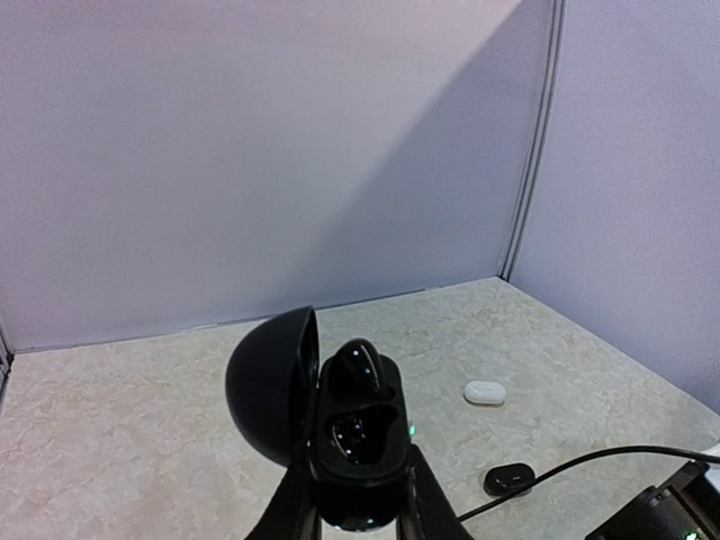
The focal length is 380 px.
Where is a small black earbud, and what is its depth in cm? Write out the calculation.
Pixel: (358, 374)
Opposite edges: (332, 369), (383, 369)
Size in the image = 383 - 332 = 51 px
Real size ≈ 1.2 cm
Depth = focal length · real size / size in the image = 380 · 1.2 / 51 = 8.9 cm
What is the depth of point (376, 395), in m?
0.080
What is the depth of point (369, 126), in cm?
65.3
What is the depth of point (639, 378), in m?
0.610
